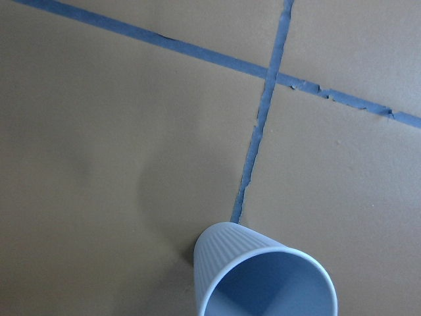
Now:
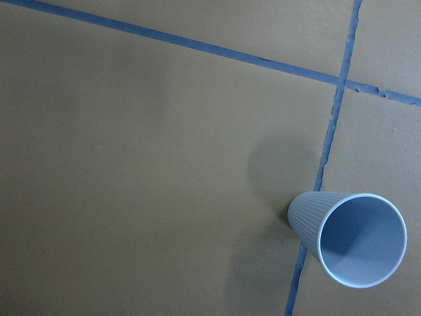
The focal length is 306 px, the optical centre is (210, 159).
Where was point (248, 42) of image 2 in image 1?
[141, 11]
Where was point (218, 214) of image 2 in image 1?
[92, 254]
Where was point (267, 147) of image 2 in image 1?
[166, 161]
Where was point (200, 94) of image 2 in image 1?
[67, 82]
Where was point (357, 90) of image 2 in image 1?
[292, 87]
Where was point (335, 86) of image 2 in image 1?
[262, 80]
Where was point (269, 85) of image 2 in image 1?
[170, 74]
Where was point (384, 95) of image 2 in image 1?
[327, 96]
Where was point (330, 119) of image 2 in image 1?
[255, 125]
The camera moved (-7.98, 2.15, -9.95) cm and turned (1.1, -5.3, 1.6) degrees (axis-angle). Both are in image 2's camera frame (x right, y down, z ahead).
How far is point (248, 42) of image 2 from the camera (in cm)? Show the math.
Same point in image 1: (141, 11)
Lens distortion: small
With the camera's turn undone = (141, 11) rotated by (-1.1, 5.3, -1.6) degrees = (167, 22)
Disparity in x = 167 - 248 = -81 px
Pixels from centre = 167 - 210 = -43 px
Depth = (focal length × move right - pixels from centre × move ahead) / disparity = (306 × (-7.98) - (-43) × (-9.95)) / (-81) = (-2441.88 - 427.85) / (-81) = -2869.73 / (-81) = 35.4 cm
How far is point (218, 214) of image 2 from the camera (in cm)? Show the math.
Same point in image 1: (92, 254)
Lens distortion: small
With the camera's turn undone = (92, 254) rotated by (-1.1, 5.3, -1.6) degrees = (126, 260)
Disparity in x = 126 - 218 = -92 px
Pixels from centre = 126 - 210 = -84 px
Depth = (focal length × move right - pixels from centre × move ahead) / disparity = (306 × (-7.98) - (-84) × (-9.95)) / (-92) = (-2441.88 - 835.8) / (-92) = -3277.68 / (-92) = 35.6 cm
